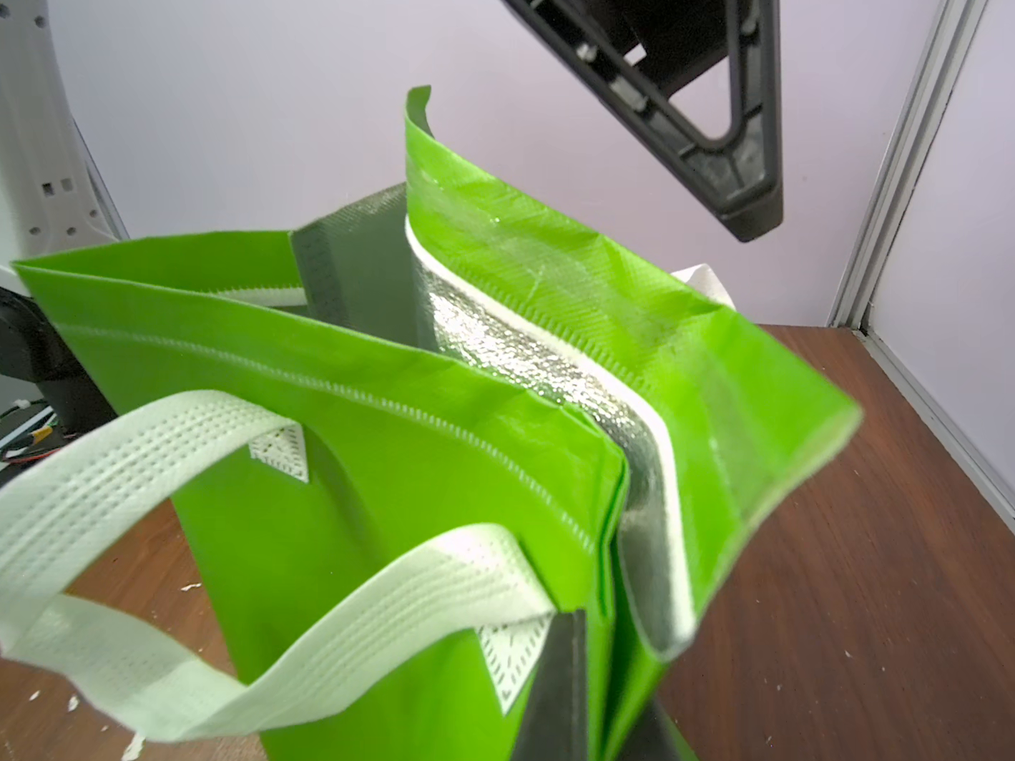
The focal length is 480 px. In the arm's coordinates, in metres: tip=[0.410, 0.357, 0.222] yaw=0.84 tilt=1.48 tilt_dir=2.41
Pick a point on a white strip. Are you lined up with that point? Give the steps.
White strip: pixel (525, 324)
Where the gripper would land if lowered straight down: (565, 640)
Gap right in the image ≈ -0.010 m
Gap up in the image ≈ 0.042 m
Image right, in the arm's axes = (cos(yaw), sin(yaw)) = (cos(0.84), sin(0.84)) = (0.667, 0.745)
Image up, in the arm's axes = (-sin(yaw), cos(yaw)) = (-0.745, 0.667)
Move = gap right × image right + gap up × image up = -0.010 × (0.667, 0.745) + 0.042 × (-0.745, 0.667) = (-0.038, 0.021) m
Goal = tip + move = (0.410, 0.357) + (-0.038, 0.021) = (0.372, 0.378) m
Distance to move = √((-0.038)² + 0.021²) = 0.043 m
Lined up (within 0.02 m)? 0.043 ≥ 0.02, so no
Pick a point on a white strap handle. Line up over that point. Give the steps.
White strap handle: pixel (38, 533)
Where the gripper would land if lowered straight down: (565, 640)
Gap right in the image ≈ -0.097 m
Gap up in the image ≈ 0.005 m
Image right, in the arm's axes = (cos(yaw), sin(yaw)) = (cos(0.84), sin(0.84)) = (0.667, 0.745)
Image up, in the arm's axes = (-sin(yaw), cos(yaw)) = (-0.745, 0.667)
Move = gap right × image right + gap up × image up = -0.097 × (0.667, 0.745) + 0.005 × (-0.745, 0.667) = (-0.068, -0.069) m
Goal = tip + move = (0.410, 0.357) + (-0.068, -0.069) = (0.342, 0.288) m
Distance to move = √((-0.068)² + (-0.069)²) = 0.097 m
Lined up already (within 0.02 m)? 0.097 ≥ 0.02, so no
